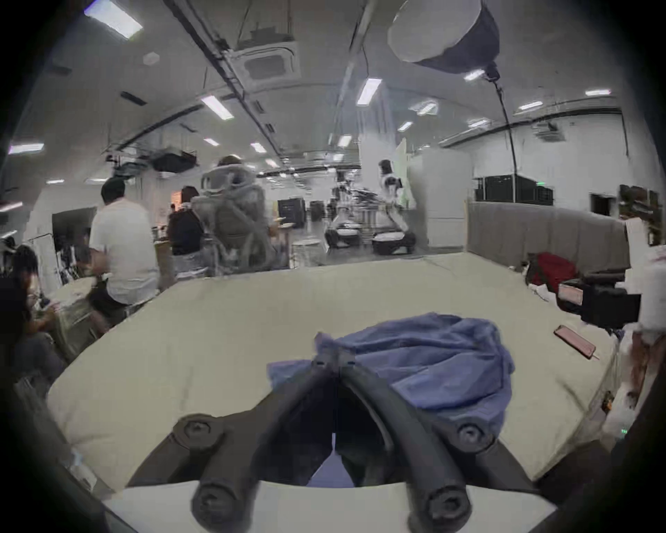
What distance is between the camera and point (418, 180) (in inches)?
121.24

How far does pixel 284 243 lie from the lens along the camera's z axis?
4.930ft

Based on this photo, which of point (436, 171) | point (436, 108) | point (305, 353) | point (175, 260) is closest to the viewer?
point (305, 353)

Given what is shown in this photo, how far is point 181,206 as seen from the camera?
1.321 metres

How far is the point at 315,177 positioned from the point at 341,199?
4284 millimetres

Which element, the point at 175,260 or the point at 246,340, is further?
the point at 175,260

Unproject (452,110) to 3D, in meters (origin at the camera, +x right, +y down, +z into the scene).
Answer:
(4.447, -5.883, 4.965)

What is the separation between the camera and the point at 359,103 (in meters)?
3.650

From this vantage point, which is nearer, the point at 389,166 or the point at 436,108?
the point at 389,166

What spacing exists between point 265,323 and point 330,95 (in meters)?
7.052

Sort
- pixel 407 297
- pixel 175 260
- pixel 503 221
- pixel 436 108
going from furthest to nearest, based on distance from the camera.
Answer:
pixel 436 108
pixel 175 260
pixel 503 221
pixel 407 297

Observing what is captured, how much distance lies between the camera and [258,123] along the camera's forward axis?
15.255ft

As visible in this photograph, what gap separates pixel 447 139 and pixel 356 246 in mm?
6533

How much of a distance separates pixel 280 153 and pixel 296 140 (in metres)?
0.839

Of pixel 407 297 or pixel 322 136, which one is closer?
pixel 407 297

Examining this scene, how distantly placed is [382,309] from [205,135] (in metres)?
8.276

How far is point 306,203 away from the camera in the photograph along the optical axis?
23.557 ft

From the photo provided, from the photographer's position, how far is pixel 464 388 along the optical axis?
25.7cm

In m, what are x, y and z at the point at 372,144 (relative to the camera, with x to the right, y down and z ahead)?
(1.164, -3.707, 5.186)

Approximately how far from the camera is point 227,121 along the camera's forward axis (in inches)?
188.38

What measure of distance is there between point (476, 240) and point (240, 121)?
7.264 metres

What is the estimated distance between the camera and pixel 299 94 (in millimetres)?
4646

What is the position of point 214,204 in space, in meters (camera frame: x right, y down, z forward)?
(-0.695, -0.368, 0.981)
